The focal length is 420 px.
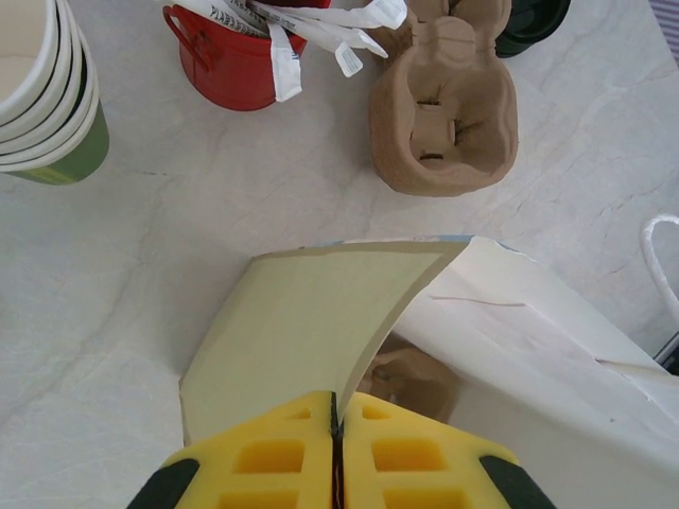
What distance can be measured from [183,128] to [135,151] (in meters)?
0.040

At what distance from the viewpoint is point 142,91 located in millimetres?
317

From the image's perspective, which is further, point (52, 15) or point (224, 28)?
point (224, 28)

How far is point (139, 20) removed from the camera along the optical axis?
0.317 m

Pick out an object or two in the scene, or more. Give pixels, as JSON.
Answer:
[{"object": "paper bag", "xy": [308, 329]}]

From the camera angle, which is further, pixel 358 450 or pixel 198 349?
pixel 198 349

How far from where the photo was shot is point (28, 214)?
291mm

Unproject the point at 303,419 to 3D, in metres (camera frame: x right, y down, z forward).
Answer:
(-0.005, 0.030, 0.076)

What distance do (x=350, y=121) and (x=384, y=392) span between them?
9.21 inches

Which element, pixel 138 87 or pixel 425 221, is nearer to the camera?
pixel 138 87

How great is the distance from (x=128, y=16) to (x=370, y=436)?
36.4 cm

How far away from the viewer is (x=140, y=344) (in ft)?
1.022

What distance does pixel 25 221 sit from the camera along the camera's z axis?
0.953 feet

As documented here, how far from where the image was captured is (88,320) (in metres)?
0.301

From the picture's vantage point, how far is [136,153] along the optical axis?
31.4 cm

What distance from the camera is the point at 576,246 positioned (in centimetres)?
44.8

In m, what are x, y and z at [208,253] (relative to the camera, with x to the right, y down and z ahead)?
(-0.099, -0.002, 0.329)

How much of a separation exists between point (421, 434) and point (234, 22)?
22.2 cm
